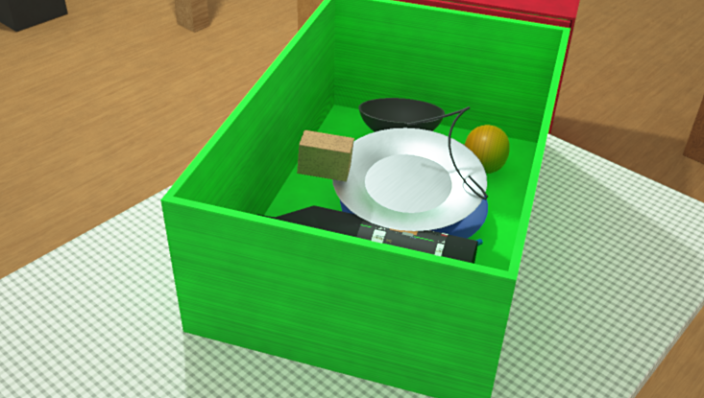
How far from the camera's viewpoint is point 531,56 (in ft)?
4.18

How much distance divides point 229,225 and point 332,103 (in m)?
0.62

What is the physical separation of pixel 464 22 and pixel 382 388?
63.3cm

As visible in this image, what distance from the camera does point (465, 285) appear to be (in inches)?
32.02

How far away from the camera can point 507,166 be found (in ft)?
4.30

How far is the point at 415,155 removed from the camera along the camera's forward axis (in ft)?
3.85

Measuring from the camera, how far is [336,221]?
105.5cm

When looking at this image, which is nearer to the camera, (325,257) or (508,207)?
(325,257)

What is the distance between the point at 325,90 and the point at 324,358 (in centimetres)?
57.0

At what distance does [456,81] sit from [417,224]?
1.272 feet

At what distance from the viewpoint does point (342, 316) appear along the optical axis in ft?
2.96

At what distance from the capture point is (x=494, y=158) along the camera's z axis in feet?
4.08

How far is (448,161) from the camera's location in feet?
3.81

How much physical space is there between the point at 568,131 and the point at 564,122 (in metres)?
0.06

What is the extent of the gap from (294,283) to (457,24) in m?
0.60

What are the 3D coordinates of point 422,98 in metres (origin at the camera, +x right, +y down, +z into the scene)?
(0.125, -0.179, 1.386)

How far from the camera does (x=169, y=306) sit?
104.8cm

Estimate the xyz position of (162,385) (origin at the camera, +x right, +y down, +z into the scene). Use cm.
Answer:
(-23.0, 22.6, 94.6)

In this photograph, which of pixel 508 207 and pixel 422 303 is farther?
pixel 508 207

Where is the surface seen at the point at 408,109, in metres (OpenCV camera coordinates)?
(0.097, -0.153, 1.340)
